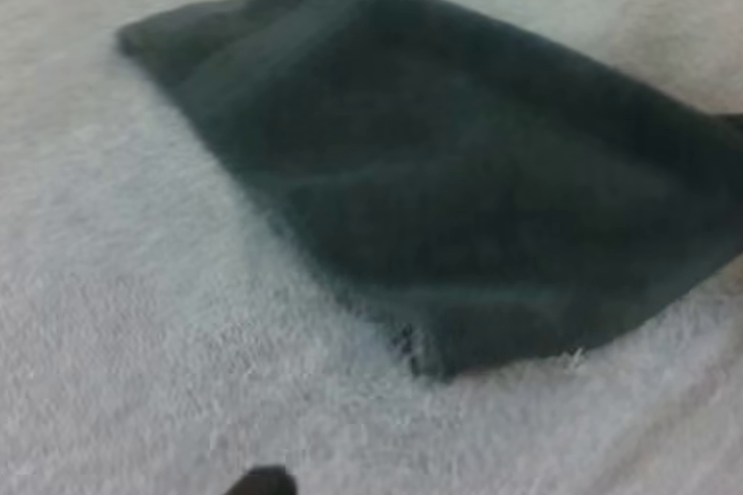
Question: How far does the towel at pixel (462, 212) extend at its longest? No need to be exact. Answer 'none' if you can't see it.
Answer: 27 cm

